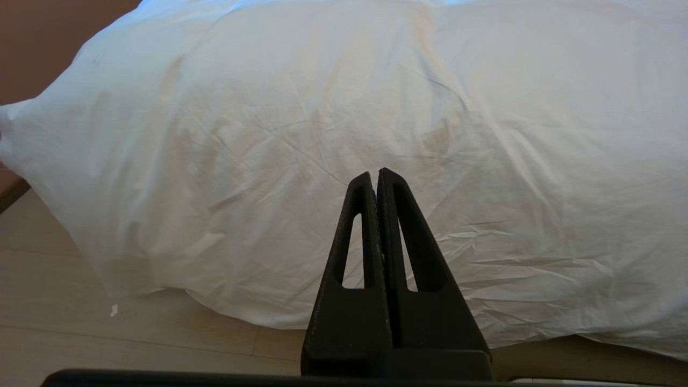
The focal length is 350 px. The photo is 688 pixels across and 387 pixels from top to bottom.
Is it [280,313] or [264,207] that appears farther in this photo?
[280,313]

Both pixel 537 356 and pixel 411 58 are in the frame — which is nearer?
pixel 411 58

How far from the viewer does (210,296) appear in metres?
0.570

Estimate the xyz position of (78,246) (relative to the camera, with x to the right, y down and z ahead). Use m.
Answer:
(-0.454, 0.082, 0.586)

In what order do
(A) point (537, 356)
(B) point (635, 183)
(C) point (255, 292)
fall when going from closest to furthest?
(B) point (635, 183), (C) point (255, 292), (A) point (537, 356)

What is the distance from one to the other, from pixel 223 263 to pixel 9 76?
1.071m

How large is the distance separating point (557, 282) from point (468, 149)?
20.9cm

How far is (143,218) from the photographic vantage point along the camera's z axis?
18.99 inches

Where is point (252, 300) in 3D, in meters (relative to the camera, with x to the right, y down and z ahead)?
(-0.146, 0.159, 0.544)

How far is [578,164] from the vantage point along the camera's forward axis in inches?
15.01

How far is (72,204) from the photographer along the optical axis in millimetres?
516

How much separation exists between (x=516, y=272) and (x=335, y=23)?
408 millimetres

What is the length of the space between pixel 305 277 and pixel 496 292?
0.259 m

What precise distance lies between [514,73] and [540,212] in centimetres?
16.8

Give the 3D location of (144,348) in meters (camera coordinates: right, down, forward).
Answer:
(-0.442, 0.328, 0.756)

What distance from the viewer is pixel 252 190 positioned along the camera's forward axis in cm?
44.5

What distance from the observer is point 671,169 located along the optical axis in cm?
36.9

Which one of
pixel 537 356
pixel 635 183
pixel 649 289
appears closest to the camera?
pixel 635 183

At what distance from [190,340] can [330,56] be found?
2.200 feet

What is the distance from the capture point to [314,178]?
43.0 centimetres

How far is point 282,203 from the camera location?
44.5 centimetres

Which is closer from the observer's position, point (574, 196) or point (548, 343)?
point (574, 196)

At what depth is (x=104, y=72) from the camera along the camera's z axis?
45.3cm
